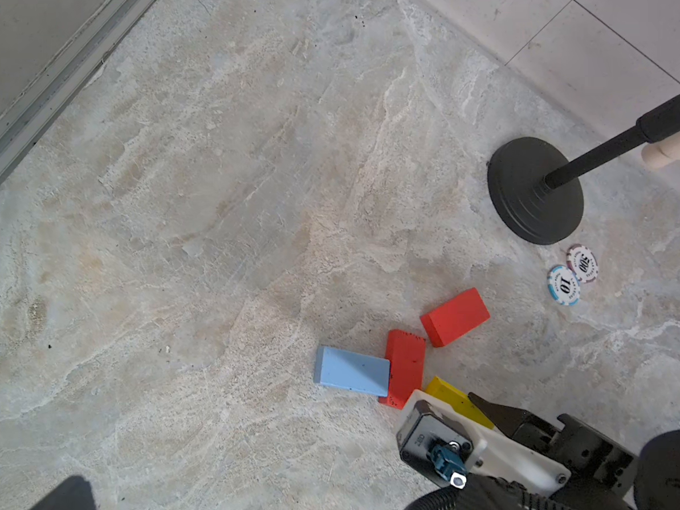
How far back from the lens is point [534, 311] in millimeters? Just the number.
411
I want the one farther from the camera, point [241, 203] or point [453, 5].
point [453, 5]
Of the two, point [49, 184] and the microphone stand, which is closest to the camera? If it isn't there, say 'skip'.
point [49, 184]
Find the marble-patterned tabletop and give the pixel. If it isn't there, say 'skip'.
[159, 208]
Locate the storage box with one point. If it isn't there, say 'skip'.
skip
